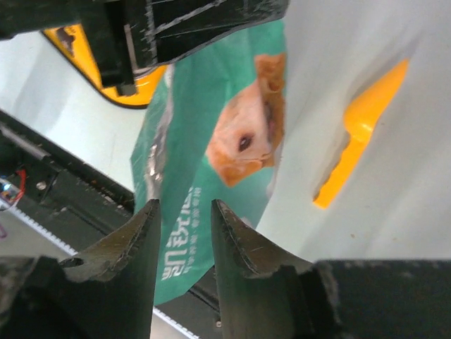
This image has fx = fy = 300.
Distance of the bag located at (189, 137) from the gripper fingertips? 4cm
